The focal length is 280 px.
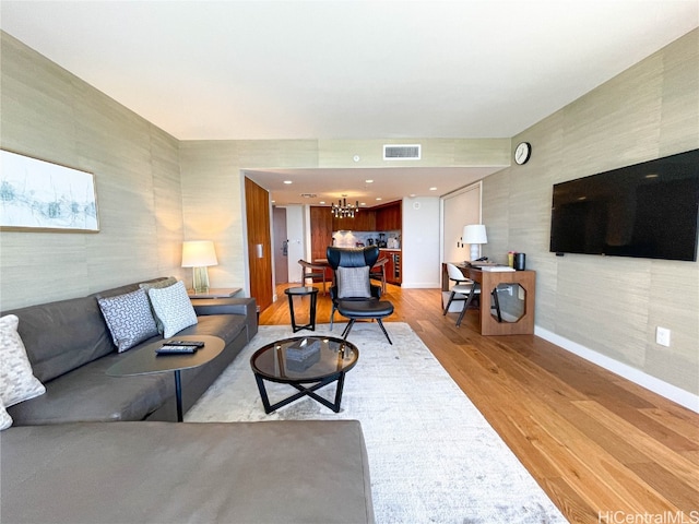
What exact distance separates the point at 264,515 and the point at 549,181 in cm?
377

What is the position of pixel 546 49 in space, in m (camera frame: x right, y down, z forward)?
(1.39, -1.49, 1.98)

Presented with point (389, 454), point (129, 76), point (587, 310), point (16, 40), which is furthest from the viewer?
point (587, 310)

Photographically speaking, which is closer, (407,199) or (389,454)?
(389,454)

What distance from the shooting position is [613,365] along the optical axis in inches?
96.0

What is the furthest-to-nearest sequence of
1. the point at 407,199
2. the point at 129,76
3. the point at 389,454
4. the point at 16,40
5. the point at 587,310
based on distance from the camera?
1. the point at 407,199
2. the point at 587,310
3. the point at 129,76
4. the point at 16,40
5. the point at 389,454

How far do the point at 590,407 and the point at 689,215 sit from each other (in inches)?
56.7

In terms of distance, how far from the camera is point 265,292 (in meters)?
4.88

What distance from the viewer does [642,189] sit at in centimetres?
215

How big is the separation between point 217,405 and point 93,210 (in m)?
1.85

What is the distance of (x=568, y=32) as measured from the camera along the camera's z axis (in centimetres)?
181

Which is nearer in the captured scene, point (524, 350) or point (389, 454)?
point (389, 454)

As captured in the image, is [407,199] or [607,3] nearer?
[607,3]

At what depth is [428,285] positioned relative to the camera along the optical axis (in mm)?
6672

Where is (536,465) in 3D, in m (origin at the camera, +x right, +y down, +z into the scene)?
(0.97, 1.05, 1.46)

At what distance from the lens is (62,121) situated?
206cm

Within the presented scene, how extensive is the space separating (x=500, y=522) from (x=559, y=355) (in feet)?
7.23

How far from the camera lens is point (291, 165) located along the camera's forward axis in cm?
377

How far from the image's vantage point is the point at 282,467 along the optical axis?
0.94 meters

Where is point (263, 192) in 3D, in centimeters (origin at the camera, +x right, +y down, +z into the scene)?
(-151, -122, 495)

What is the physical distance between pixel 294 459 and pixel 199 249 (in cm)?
297

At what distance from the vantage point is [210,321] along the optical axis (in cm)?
257

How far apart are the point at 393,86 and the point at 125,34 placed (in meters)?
1.92
